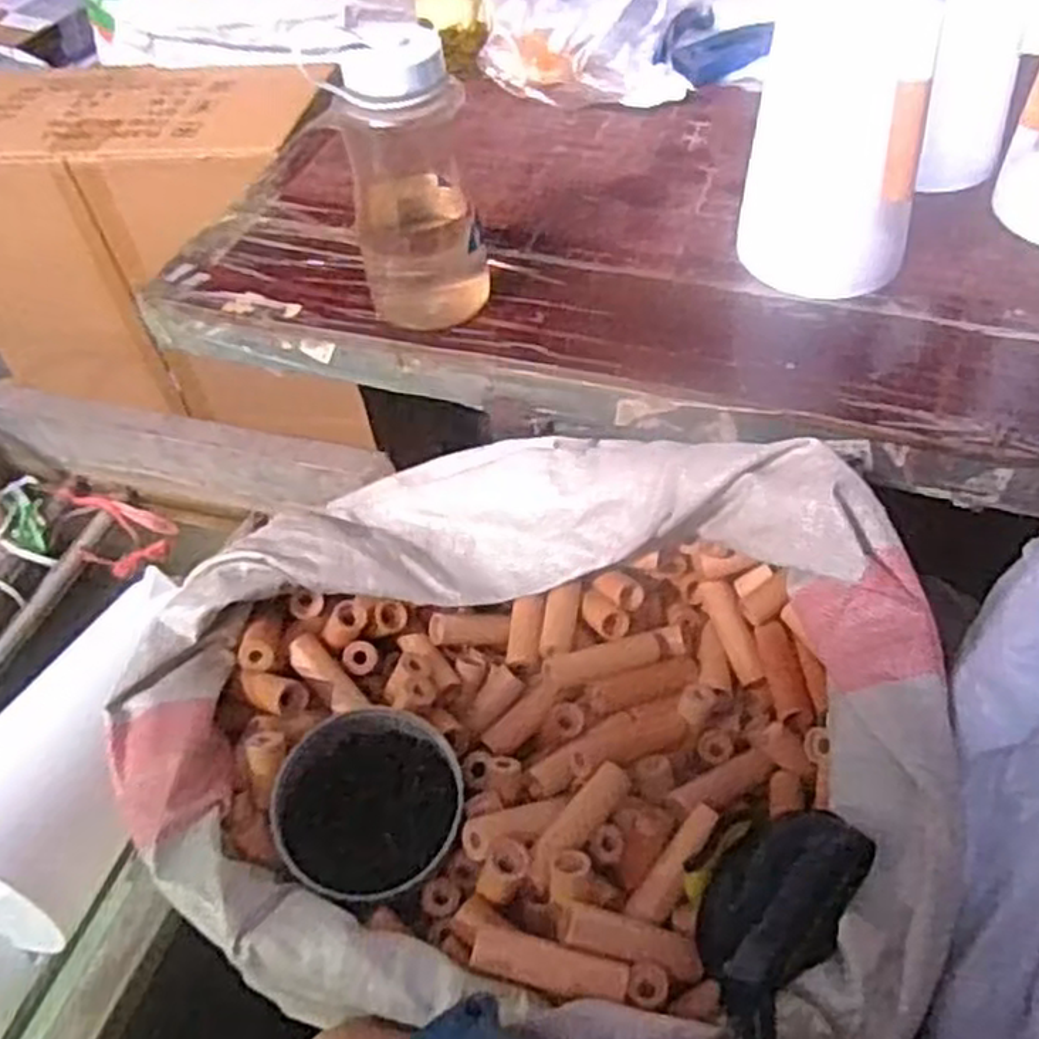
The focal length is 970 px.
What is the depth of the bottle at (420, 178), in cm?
65.8
